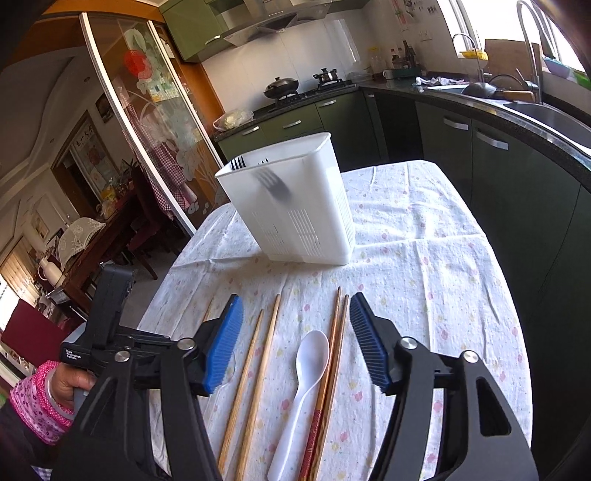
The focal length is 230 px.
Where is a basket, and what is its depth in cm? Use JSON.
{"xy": [286, 189], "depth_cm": 23.5}
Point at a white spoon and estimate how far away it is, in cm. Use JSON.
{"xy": [313, 353], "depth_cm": 21.6}
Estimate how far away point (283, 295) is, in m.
0.294
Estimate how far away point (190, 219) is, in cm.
125.7
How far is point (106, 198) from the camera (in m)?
1.754
